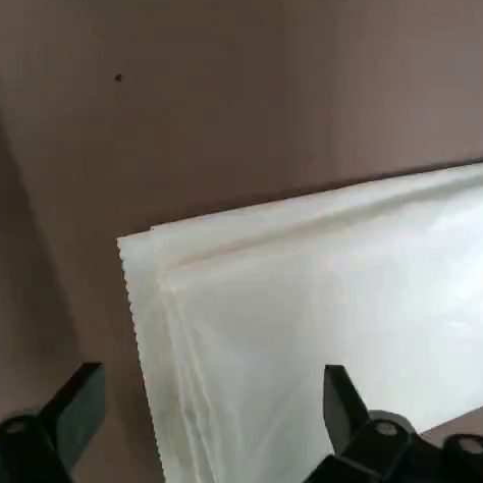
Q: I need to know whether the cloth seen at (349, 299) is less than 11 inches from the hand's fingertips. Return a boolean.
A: True
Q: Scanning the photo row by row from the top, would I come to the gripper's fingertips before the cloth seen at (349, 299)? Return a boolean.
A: False
